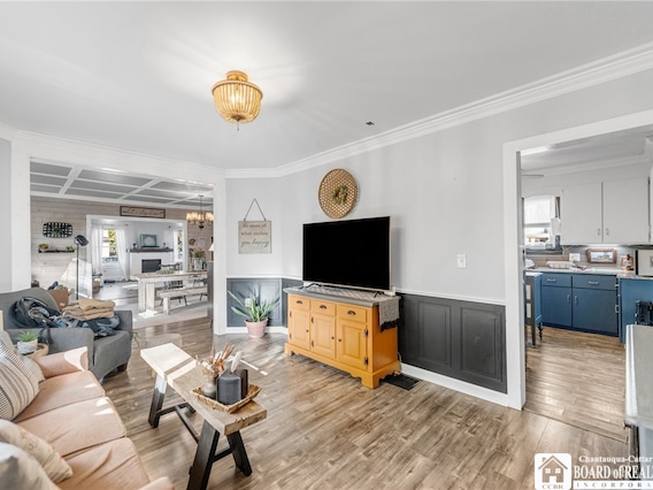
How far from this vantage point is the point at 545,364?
3.65 m

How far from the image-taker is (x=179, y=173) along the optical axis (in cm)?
444

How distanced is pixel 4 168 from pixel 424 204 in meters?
4.32

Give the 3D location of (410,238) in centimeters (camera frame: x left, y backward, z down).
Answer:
(-89, -337, -7)

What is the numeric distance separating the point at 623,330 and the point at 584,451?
9.83ft

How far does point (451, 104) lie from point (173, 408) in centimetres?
343

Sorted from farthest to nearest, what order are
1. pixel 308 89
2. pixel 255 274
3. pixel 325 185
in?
pixel 255 274 → pixel 325 185 → pixel 308 89

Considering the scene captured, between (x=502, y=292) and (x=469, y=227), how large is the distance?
0.64 meters

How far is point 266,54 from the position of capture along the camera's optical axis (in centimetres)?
201

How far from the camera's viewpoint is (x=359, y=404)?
274 cm

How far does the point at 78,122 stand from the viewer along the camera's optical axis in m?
2.97

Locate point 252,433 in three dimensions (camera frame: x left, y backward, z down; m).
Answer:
(0.56, -2.29, 1.40)

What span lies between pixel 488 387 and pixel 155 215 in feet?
29.4

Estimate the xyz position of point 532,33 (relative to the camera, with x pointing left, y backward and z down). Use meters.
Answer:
(-1.24, -1.93, -1.27)

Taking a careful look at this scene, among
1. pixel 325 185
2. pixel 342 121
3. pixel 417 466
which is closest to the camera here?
pixel 417 466

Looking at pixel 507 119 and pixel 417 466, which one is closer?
pixel 417 466

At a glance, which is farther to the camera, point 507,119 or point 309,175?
point 309,175

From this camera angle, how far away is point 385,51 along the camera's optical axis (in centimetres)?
204

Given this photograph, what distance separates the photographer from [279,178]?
16.1 feet

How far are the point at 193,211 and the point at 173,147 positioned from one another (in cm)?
596

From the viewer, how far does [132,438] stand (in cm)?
217

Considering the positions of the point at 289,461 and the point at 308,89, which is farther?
the point at 308,89

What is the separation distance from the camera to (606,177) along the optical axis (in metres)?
4.87
